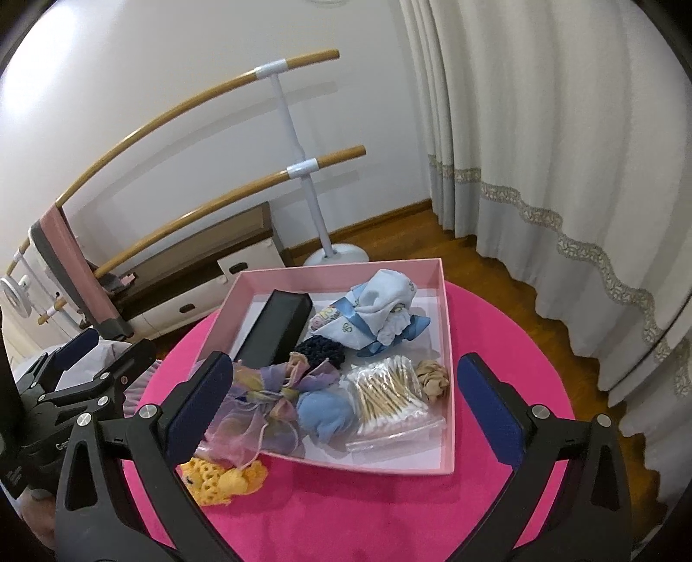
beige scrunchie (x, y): <430, 376>
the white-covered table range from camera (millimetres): Not in view.
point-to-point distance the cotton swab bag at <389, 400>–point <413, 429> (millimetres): 36
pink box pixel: <446, 329>
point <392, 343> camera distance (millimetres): 273
